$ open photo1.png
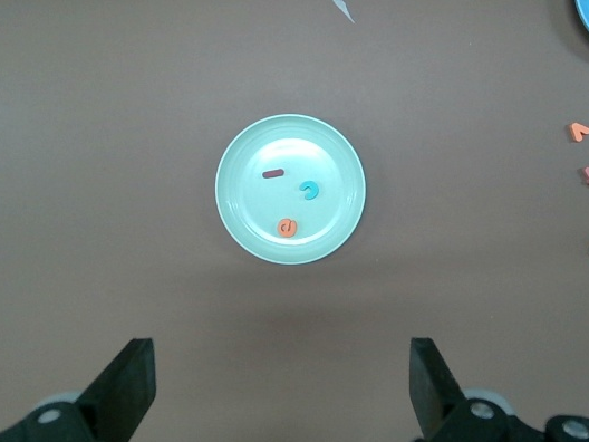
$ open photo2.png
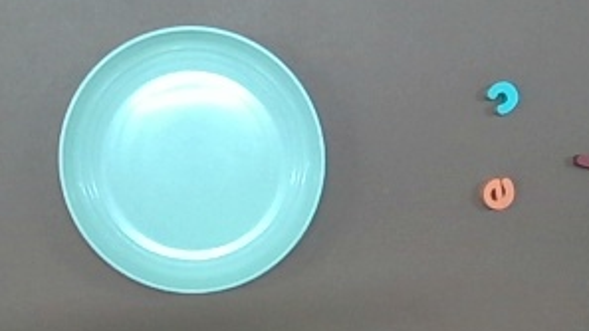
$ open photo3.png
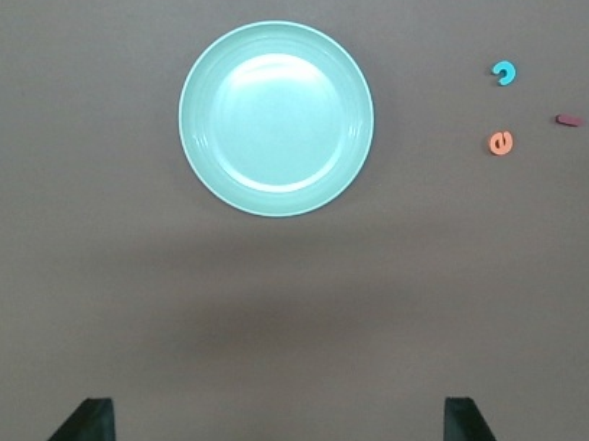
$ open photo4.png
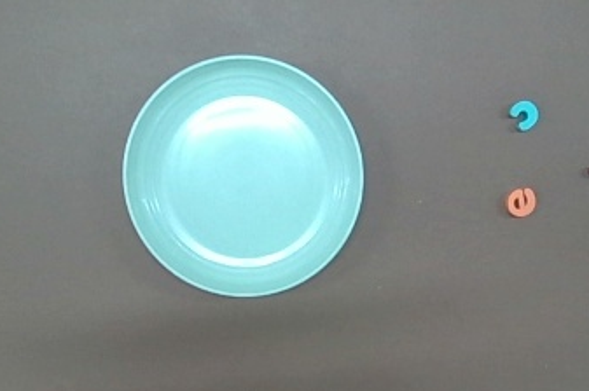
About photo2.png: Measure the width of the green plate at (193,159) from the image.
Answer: About 0.199 metres.
